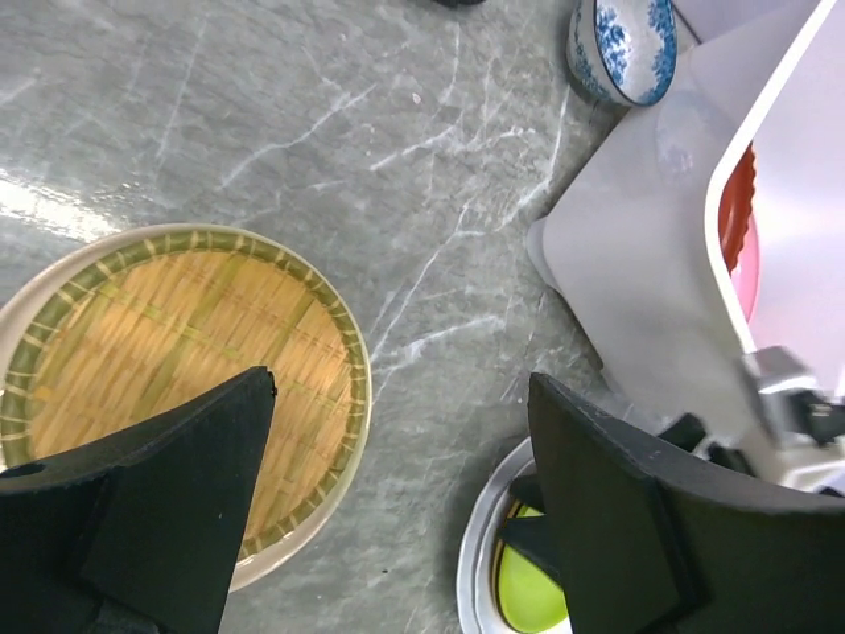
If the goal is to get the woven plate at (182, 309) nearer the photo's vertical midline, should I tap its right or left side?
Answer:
left
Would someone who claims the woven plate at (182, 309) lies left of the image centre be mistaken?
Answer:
no
